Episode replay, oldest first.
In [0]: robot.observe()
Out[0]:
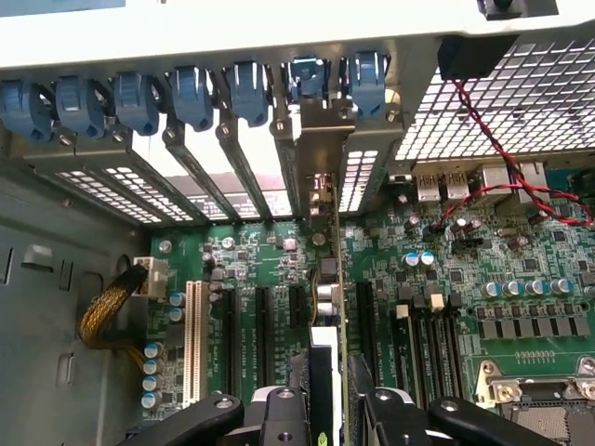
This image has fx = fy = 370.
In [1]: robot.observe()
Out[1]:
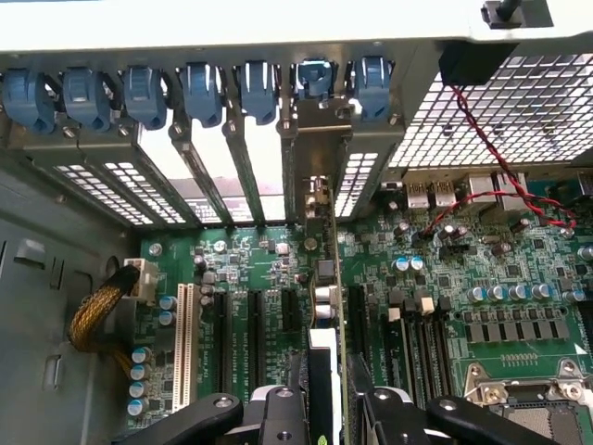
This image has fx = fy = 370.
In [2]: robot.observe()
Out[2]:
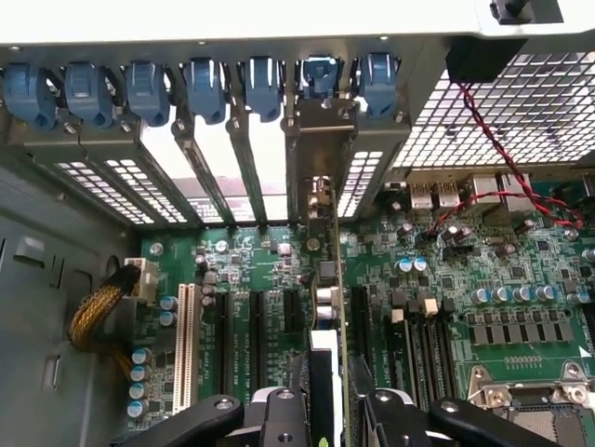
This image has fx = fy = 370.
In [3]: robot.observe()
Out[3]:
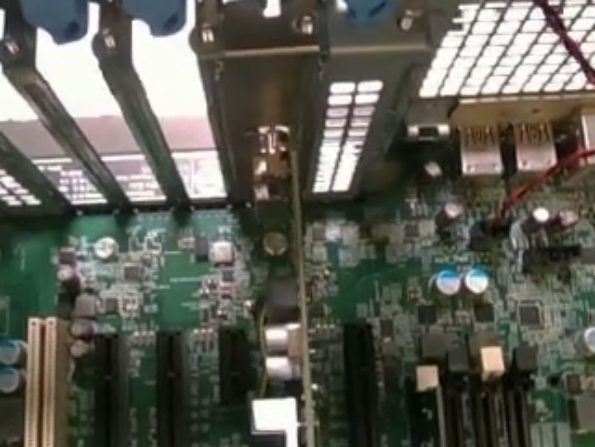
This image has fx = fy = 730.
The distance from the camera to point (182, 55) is 153 mm.
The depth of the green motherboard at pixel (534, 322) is 247 mm.
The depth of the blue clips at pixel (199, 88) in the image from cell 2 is 122 mm.
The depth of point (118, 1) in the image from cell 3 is 147 mm.
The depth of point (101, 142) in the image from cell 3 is 194 mm.
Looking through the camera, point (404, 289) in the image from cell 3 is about 249 mm away.
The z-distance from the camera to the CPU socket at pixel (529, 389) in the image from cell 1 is 210 mm.
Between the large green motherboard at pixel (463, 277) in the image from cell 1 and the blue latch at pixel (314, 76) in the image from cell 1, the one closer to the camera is the blue latch.
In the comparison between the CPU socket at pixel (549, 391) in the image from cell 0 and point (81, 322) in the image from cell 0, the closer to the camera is point (81, 322) in the image from cell 0.
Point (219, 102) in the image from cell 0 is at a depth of 132 mm.
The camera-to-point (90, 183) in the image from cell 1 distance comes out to 163 mm.
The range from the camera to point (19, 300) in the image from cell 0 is 142 mm.
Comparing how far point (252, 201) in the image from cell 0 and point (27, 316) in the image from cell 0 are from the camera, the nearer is point (27, 316) in the image from cell 0.
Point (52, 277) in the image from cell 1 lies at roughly 160 mm from the camera.
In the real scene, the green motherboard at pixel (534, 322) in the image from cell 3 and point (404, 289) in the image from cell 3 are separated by 43 mm, point to point.
